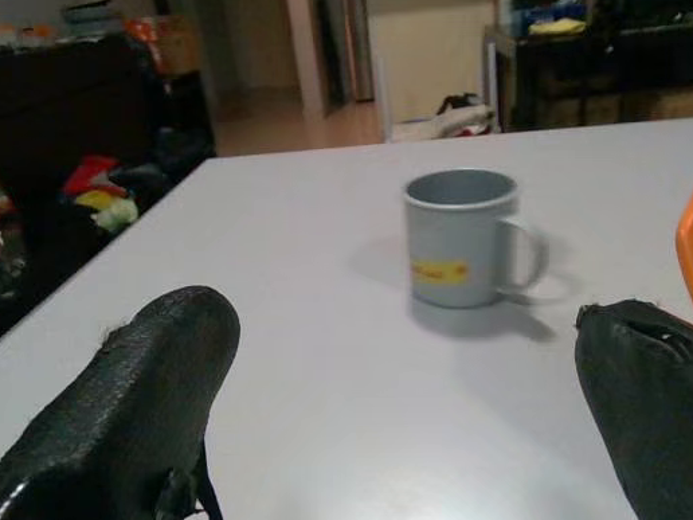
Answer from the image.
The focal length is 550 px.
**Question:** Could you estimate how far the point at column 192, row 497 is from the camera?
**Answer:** around 8.0 cm

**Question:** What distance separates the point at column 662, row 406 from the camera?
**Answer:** around 7.3 cm

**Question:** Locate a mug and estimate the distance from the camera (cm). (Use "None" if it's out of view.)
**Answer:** column 464, row 238, 34.6 cm

